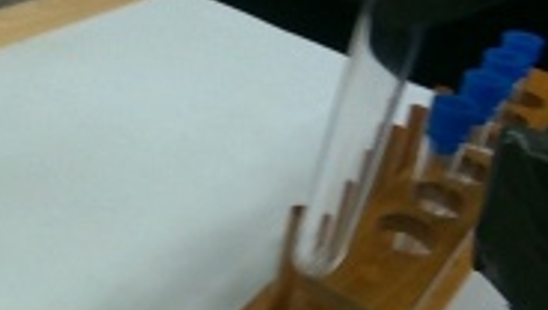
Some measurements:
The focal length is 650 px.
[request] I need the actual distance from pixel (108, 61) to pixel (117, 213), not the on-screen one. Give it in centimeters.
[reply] 18.1 cm
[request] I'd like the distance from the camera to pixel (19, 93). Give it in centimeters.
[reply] 43.3 cm
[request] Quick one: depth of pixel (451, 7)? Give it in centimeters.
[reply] 13.9 cm
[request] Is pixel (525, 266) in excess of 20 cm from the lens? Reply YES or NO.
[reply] NO
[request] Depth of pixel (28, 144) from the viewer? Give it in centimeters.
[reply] 38.7 cm
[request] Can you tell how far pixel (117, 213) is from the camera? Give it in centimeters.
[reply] 35.5 cm
